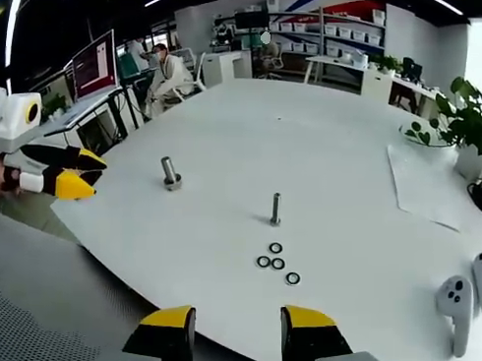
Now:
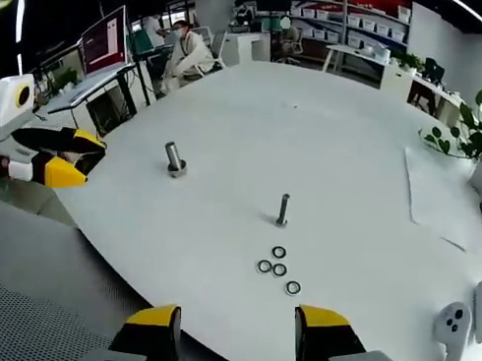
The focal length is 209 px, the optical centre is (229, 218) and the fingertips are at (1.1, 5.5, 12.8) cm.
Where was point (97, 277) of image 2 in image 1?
[102, 288]
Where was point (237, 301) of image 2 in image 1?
[240, 296]
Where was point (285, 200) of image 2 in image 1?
[276, 198]
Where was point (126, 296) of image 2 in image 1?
[131, 304]
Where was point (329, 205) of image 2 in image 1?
[318, 202]
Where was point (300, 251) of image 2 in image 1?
[296, 245]
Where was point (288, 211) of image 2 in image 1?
[280, 211]
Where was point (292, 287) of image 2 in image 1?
[292, 278]
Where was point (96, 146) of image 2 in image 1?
[99, 163]
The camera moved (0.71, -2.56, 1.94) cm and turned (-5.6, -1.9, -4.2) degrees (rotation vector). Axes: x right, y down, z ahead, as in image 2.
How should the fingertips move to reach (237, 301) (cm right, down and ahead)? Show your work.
In image 1: (240, 296)
Lens distortion: small
Corrected for the turn = (240, 296) rotated by (5.6, 1.9, 4.2) degrees = (242, 274)
Parallax in y = 274 - 301 = -27 px
Pixels from centre = 274 - 218 = 56 px
Depth = (focal length * move down - pixels from centre * move ahead) / parallax = (209 * (-2.56) - 56 * 1.94) / (-27) = (-535.04 - 108.64) / (-27) = -643.68 / (-27) = 23.8 cm
Right of the camera ~ 1.0 cm
Down from the camera ~ 10.2 cm
Offset = (right, down, depth) - fingertips = (1.0, 10.2, 23.8) - (1.1, 5.5, 12.8) = (-0.1, 4.7, 11.0) cm
Between the fingers? no
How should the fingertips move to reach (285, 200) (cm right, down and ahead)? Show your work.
In image 1: (276, 198)
Lens distortion: small
Corrected for the turn = (276, 198) rotated by (5.6, 1.9, 4.2) degrees = (286, 181)
Parallax in y = 181 - 200 = -19 px
Pixels from centre = 181 - 218 = -37 px
Depth = (focal length * move down - pixels from centre * move ahead) / parallax = (209 * (-2.56) - (-37) * 1.94) / (-19) = (-535.04 - (-71.78)) / (-19) = -463.26 / (-19) = 24.4 cm
Right of the camera ~ 6.8 cm
Down from the camera ~ -2.2 cm
Offset = (right, down, depth) - fingertips = (6.8, -2.2, 24.4) - (1.1, 5.5, 12.8) = (5.7, -7.7, 11.6) cm
Between the fingers? no
